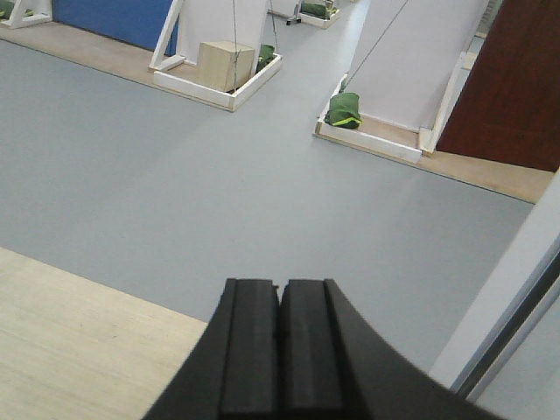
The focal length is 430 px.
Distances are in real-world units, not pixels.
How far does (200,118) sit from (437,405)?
249.4cm

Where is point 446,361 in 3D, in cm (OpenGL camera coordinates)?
(14.8, -14.6, -38.4)

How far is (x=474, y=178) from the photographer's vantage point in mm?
2569

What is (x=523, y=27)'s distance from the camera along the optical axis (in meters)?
2.371

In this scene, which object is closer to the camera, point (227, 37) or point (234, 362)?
point (234, 362)

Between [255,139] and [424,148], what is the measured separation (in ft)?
3.525

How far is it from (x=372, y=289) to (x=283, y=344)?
5.148 feet

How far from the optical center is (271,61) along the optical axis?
3.390 metres

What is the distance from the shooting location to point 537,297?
269mm

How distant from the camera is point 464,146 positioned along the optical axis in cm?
277.2

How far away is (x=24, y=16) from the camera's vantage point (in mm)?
3150

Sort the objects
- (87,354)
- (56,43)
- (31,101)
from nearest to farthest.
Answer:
(87,354), (31,101), (56,43)

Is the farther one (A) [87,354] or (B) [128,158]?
(B) [128,158]

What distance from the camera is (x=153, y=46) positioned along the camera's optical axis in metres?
3.166

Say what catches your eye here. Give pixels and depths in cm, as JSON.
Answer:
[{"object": "brown door", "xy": [516, 78], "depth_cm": 254.2}, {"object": "wooden box", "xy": [226, 60], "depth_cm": 256.5}]

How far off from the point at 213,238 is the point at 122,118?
1038 millimetres

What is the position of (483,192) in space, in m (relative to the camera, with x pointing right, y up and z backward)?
(1.153, 0.024, -2.451)

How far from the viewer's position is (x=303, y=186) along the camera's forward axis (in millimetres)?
2082
